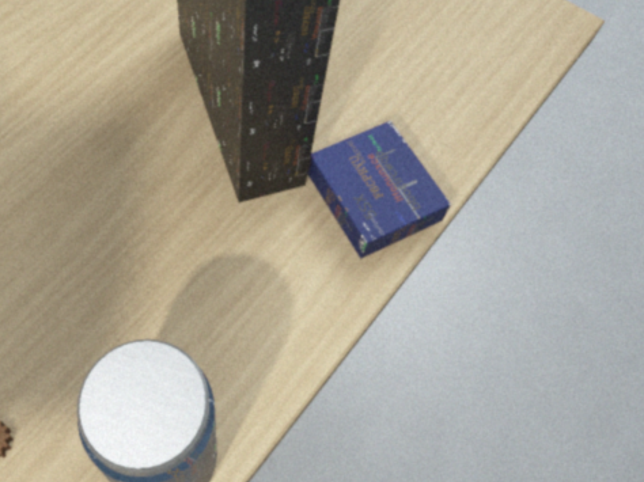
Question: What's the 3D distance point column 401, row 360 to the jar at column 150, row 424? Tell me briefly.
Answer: About 0.92 meters.

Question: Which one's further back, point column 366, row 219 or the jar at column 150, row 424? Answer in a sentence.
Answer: My answer is point column 366, row 219.

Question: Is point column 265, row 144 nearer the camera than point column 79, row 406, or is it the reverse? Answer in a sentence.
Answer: Point column 79, row 406 is nearer.

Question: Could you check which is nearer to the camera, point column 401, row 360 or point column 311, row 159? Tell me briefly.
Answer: Point column 311, row 159.

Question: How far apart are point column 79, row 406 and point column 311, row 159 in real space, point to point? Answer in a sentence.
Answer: It comes to 0.28 meters.

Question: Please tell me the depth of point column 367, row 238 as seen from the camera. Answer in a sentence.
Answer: That's 0.53 meters.

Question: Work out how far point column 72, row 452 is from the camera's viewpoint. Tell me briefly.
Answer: Around 0.47 meters.

